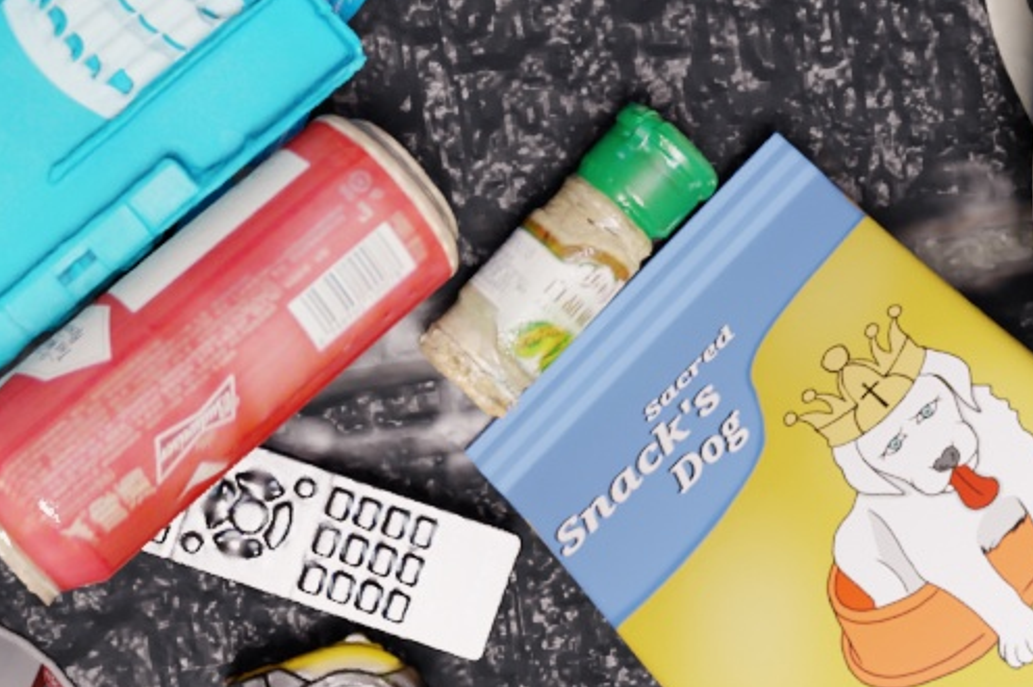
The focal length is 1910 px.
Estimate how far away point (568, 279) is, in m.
0.611
